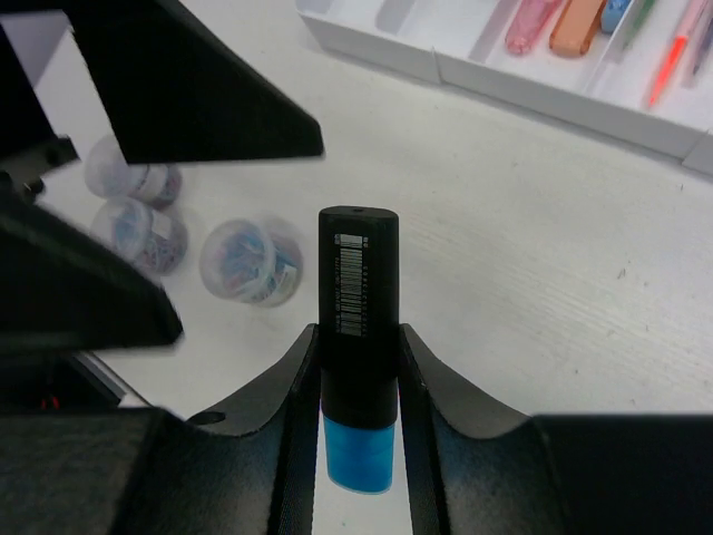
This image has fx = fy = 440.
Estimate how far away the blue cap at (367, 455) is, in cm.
15.3
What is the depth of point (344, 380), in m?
0.138
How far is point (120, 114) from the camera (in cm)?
14.4
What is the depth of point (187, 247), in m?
0.393
